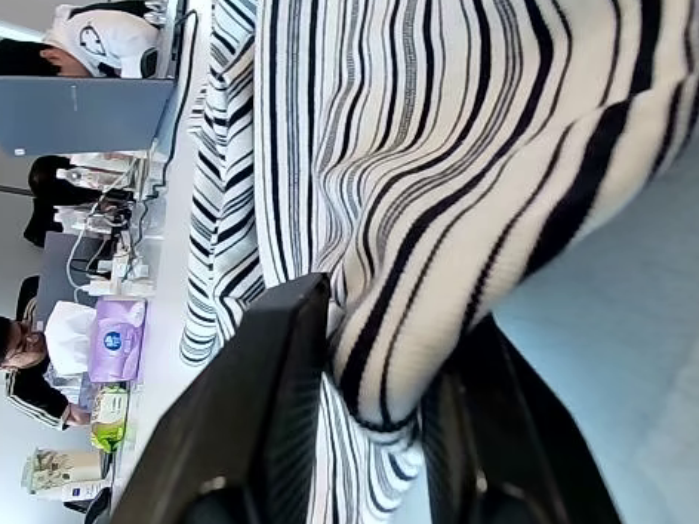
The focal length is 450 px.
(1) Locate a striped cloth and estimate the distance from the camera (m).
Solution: 427,108, 0.116 meters
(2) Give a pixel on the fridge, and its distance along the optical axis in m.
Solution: I don't see any fridge in this image.
